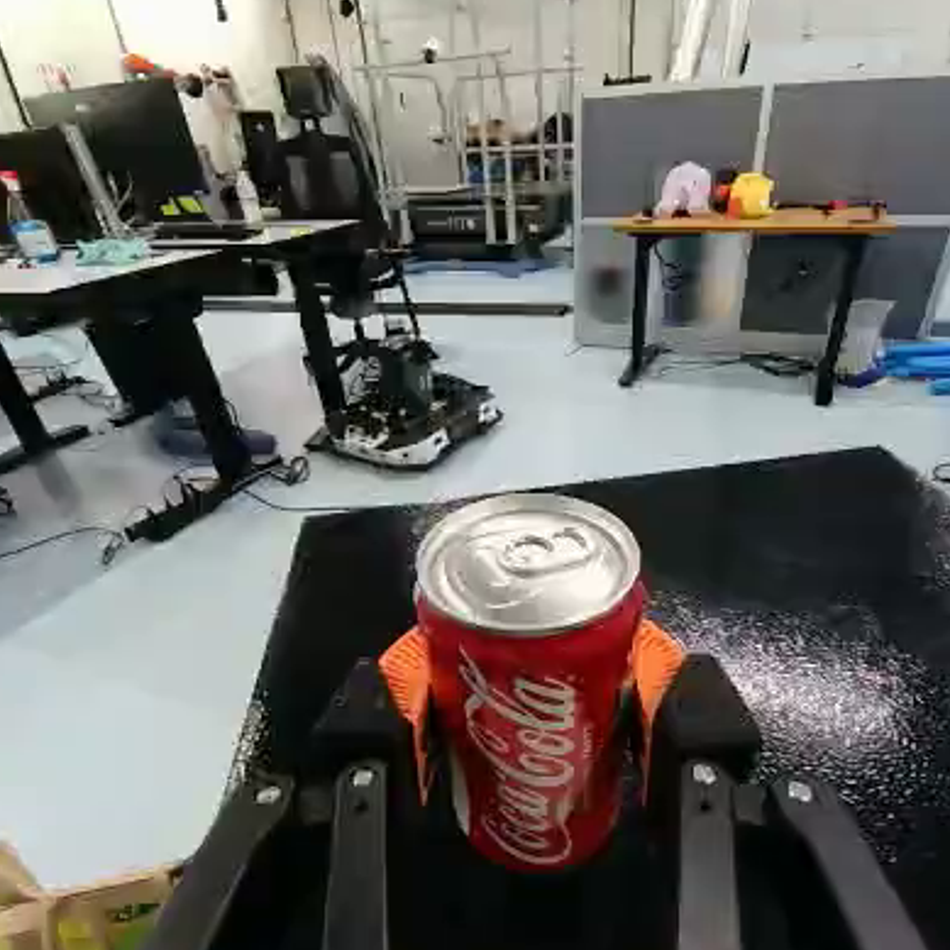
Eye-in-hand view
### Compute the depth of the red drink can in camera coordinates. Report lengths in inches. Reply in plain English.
From where the picture was taken, the red drink can is about 5.9 inches away.

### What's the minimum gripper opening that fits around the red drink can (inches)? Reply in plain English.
The span of the red drink can from edge to edge is 2.0 inches.

